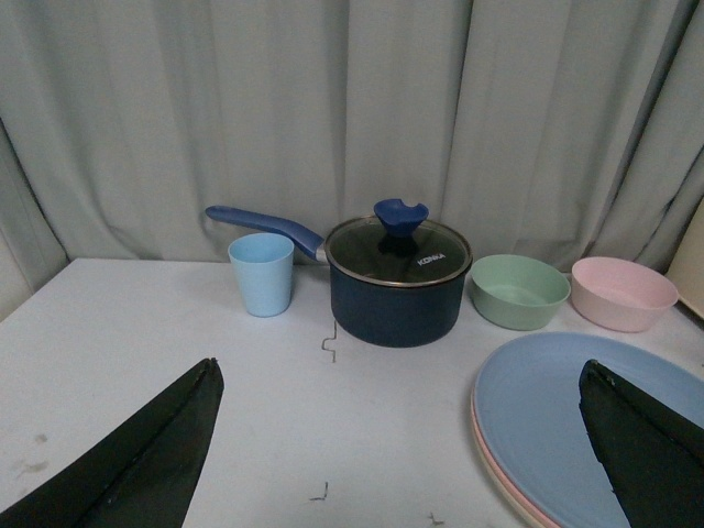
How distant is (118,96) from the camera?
19.35 inches

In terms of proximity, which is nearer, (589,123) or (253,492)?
(253,492)

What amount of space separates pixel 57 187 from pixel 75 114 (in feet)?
0.35

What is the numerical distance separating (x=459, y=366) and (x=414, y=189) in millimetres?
232

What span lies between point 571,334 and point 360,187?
0.30 metres

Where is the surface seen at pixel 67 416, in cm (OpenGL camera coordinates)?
(-26.8, -13.8, -41.0)

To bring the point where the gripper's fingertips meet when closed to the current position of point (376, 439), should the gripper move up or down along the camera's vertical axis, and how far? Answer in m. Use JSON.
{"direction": "down", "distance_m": 0.129}

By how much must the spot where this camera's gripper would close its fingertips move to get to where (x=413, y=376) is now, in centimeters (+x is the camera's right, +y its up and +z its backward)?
(5.6, -9.0, -35.9)

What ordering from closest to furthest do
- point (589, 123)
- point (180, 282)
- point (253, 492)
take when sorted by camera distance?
1. point (253, 492)
2. point (589, 123)
3. point (180, 282)

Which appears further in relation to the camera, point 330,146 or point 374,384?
point 330,146

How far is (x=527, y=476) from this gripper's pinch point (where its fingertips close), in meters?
0.31

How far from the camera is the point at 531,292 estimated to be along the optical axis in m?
0.59

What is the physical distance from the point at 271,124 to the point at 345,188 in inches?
4.71

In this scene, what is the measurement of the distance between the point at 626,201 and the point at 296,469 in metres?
0.52

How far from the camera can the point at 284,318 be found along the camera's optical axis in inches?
21.51

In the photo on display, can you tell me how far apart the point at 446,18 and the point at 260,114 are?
0.23 metres

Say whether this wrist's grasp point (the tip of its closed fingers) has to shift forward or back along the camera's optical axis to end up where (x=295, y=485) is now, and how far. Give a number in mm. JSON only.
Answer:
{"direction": "forward", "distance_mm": 247}

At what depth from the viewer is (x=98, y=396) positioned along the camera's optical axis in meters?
0.43

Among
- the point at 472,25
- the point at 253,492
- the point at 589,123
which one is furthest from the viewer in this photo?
the point at 589,123

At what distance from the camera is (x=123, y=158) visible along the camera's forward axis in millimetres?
552

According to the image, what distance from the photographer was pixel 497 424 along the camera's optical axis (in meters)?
0.39

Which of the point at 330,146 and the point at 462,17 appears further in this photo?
the point at 330,146

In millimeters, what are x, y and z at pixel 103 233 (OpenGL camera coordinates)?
(-352, 52, -620)

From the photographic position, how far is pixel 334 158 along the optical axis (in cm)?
54.7

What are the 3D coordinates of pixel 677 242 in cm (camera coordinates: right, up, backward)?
(45.2, 3.9, -60.3)

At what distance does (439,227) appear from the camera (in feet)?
1.84

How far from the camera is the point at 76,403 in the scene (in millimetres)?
425
